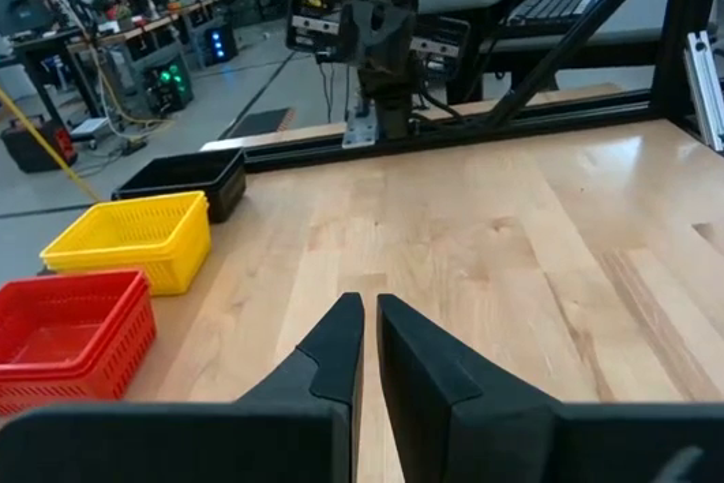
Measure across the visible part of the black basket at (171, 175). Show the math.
Physical span ≈ 17.9 cm
Edge pixels: (112, 196), (246, 183)
Apparent span = sqrt((246 - 112)^2 + (196 - 183)^2) = 135 px
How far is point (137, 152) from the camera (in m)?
3.620
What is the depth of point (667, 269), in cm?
36.5
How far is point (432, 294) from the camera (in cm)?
39.8
